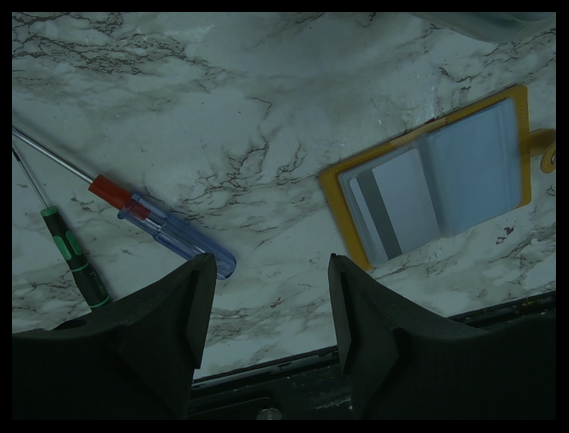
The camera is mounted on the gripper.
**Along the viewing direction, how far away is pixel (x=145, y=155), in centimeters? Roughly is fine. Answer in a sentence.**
Along the camera's viewing axis, pixel (x=145, y=155) is 23cm out.

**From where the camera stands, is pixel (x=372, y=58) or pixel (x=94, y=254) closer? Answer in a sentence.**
In this photo, of pixel (x=372, y=58) and pixel (x=94, y=254), the one closer to the camera is pixel (x=372, y=58).

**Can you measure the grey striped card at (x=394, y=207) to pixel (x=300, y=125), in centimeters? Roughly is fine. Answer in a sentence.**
Pixel (x=300, y=125) lies at a distance from the grey striped card at (x=394, y=207) of about 10cm.

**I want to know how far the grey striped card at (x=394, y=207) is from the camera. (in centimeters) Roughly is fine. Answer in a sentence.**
Measured from the camera, the grey striped card at (x=394, y=207) is 26cm away.

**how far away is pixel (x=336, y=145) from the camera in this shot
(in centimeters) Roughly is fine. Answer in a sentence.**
From the lens, pixel (x=336, y=145) is about 24cm away.

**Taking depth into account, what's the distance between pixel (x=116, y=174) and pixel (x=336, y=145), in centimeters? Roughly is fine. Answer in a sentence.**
The vector from pixel (x=116, y=174) to pixel (x=336, y=145) has a length of 16cm.

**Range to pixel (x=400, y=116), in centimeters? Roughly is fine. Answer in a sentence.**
From where the picture was taken, pixel (x=400, y=116) is about 24cm away.

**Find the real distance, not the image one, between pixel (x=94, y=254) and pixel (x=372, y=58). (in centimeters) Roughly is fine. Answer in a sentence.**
The Euclidean distance from pixel (x=94, y=254) to pixel (x=372, y=58) measures 26cm.

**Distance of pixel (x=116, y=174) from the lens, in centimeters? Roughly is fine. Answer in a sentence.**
From the viewpoint of this photo, pixel (x=116, y=174) is 24cm away.

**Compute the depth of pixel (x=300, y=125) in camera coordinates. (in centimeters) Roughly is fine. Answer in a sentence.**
The picture puts pixel (x=300, y=125) at a depth of 23cm.

